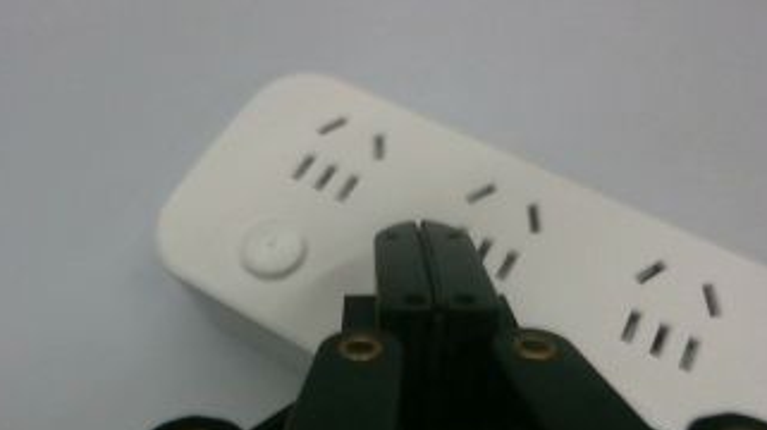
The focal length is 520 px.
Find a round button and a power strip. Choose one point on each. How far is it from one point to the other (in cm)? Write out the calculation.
Round button: at (275, 247), depth ≈ 11.4 cm
Power strip: at (710, 338), depth ≈ 10.9 cm
Offset across the image ≈ 9.5 cm
Depth offset = 11.4 - 10.9 = 0.5 cm
Distance = √(offset across the image² + depth offset²) = √(9.5² + 0.5²) = 9.5 cm
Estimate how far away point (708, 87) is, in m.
0.170
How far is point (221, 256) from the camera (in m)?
0.114
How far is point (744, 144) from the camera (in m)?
0.162
